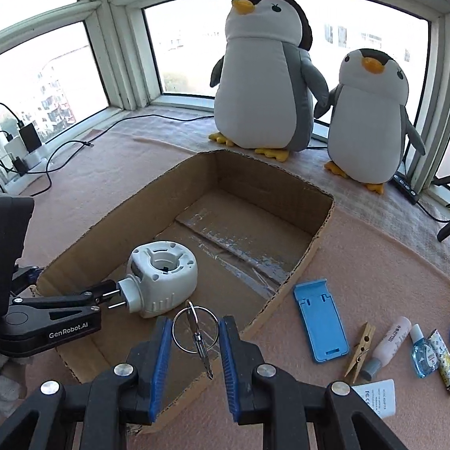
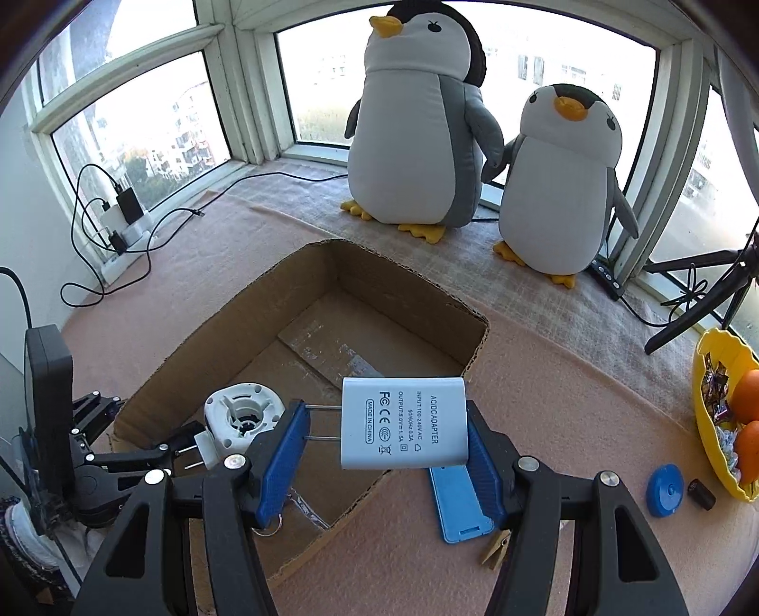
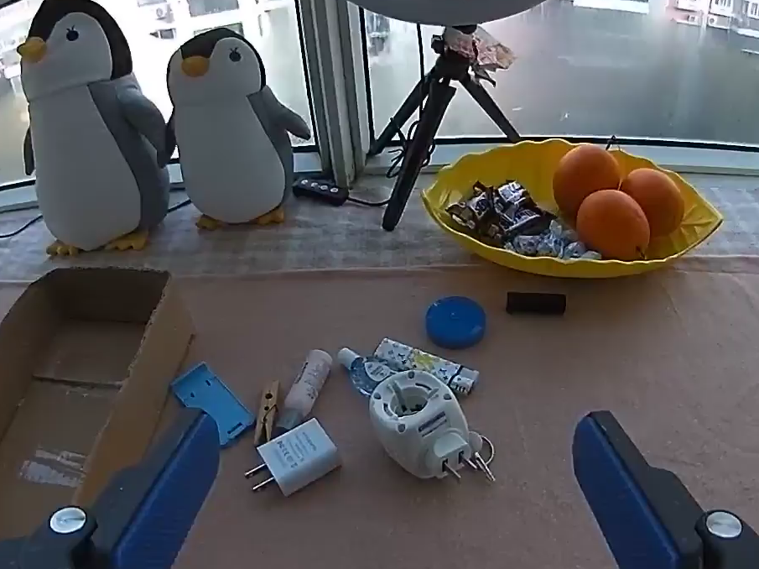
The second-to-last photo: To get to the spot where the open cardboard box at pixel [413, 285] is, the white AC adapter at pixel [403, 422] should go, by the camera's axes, 1.6 cm to the right, 6.6 cm up and 11.6 cm forward.
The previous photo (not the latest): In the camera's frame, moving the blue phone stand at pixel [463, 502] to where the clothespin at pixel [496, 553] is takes 2.1 cm to the right, 3.1 cm down and 2.7 cm back.
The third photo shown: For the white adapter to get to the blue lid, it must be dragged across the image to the right.
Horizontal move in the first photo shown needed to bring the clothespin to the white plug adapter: left.
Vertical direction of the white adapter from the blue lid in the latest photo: down
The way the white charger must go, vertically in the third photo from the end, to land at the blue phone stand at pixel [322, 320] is up.
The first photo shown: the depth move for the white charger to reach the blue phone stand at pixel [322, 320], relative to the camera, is farther
